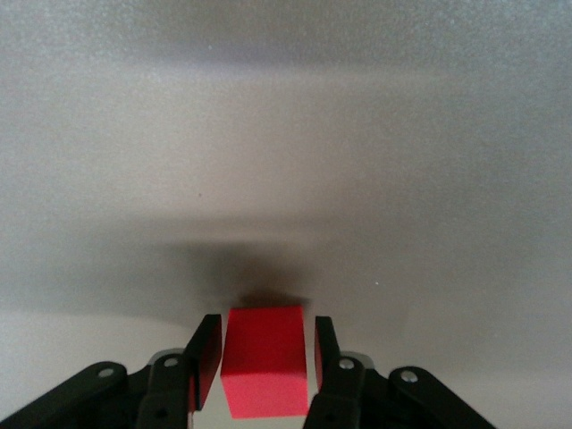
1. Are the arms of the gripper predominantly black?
Yes, the arms of the gripper are predominantly black.
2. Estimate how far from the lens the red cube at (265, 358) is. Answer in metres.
I'd say 0.140 metres.
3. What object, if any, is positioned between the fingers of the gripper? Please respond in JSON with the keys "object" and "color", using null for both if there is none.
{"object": "block", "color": "red"}
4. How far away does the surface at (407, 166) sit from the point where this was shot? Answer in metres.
Its depth is about 0.121 metres.
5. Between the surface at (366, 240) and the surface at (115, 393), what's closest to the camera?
The surface at (115, 393) is the nearer one.
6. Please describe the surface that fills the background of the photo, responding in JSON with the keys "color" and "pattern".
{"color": "grey", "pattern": "plain"}
